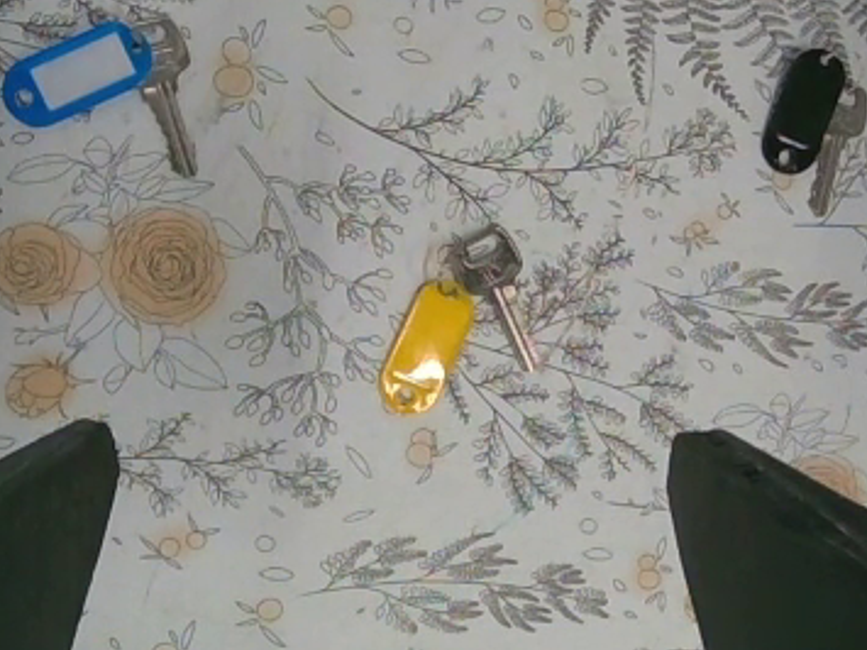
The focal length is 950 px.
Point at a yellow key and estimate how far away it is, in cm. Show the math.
Position in the image: (423, 353)
Edge pixels: (396, 412), (457, 284)
Size in pixels = √((457 − 396)² + (412 − 284)²) = 142 px
True size ≈ 4.9 cm
Distance from the camera = focal length × true size / size in pixels = 950 × 4.9 / 142 = 32.8 cm
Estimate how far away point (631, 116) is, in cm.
34.6
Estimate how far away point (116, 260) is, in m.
0.307
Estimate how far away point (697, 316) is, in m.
0.353
